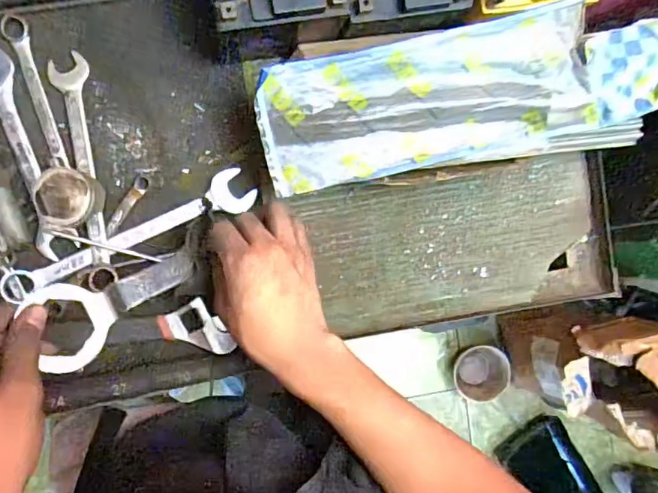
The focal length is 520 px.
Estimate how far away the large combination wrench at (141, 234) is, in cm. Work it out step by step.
Edges: (9, 303), (254, 188)
Physical size across the line of sight ≈ 25.9 cm
Size in the image = √((254 − 9)² + (303 − 188)²) = 271 px
Distance = focal length × physical size / size in the image = 520 × 25.9 / 271 = 49.7 cm
